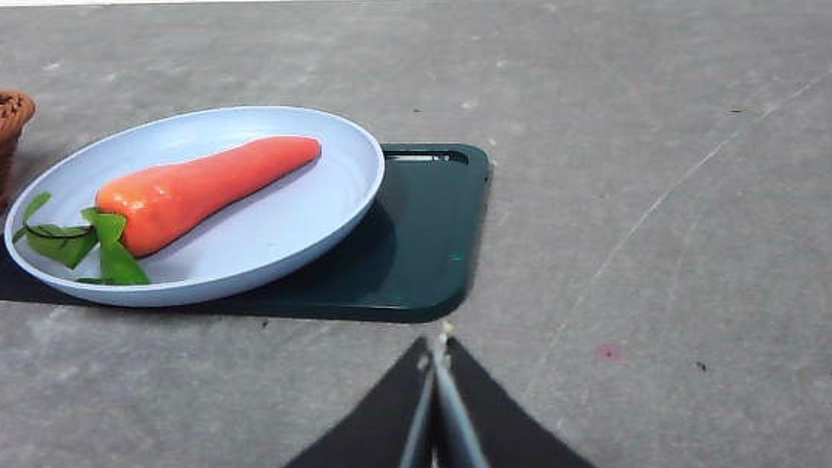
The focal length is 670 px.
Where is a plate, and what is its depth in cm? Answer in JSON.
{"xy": [268, 234], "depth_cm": 37.7}
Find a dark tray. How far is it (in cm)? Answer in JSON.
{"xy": [401, 266], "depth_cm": 35.2}
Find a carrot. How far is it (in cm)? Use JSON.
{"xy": [165, 199], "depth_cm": 34.9}
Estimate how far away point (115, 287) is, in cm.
29.9
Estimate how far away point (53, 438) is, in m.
0.278
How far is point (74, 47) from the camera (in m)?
0.699
